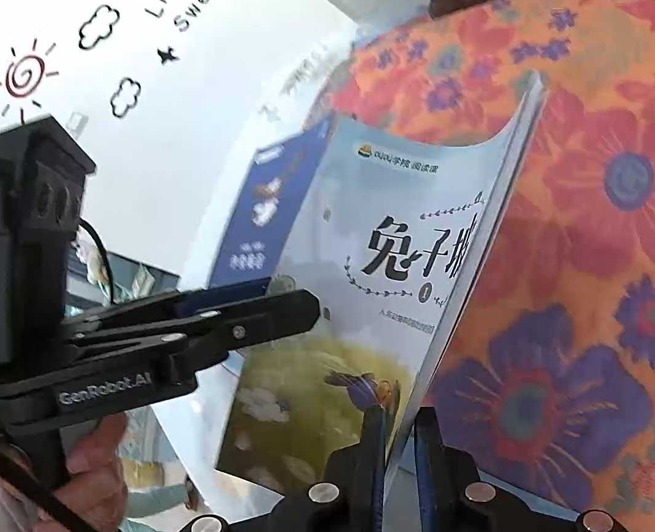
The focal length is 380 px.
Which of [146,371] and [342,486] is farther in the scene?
[146,371]

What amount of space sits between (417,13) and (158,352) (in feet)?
1.67

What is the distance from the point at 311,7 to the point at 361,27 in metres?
1.57

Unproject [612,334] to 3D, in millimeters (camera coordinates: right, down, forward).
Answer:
(131, 28, 137)

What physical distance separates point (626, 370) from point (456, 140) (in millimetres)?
199

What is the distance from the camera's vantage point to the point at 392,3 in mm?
510

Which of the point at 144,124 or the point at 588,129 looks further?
the point at 144,124

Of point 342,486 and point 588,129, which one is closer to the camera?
point 342,486

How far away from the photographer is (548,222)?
0.603 ft

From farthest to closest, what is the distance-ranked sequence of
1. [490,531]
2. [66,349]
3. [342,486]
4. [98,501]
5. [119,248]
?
[119,248], [98,501], [66,349], [342,486], [490,531]

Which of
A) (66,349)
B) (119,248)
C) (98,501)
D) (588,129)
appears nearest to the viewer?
(66,349)

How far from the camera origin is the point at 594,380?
13.7 cm

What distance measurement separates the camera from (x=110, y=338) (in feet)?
0.41

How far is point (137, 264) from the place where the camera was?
1622 mm

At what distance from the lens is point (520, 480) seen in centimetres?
14.4

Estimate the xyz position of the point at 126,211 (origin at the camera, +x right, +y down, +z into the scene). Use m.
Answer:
(-0.803, -0.236, 1.351)

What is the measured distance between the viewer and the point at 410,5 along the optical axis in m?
0.46

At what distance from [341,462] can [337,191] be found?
15.7 cm

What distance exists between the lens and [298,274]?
0.690 feet

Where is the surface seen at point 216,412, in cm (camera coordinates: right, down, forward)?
(-13.5, 16.5, 40.8)

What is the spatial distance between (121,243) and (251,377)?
54.96 inches

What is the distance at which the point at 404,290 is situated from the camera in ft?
0.56

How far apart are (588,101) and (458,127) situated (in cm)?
10.2
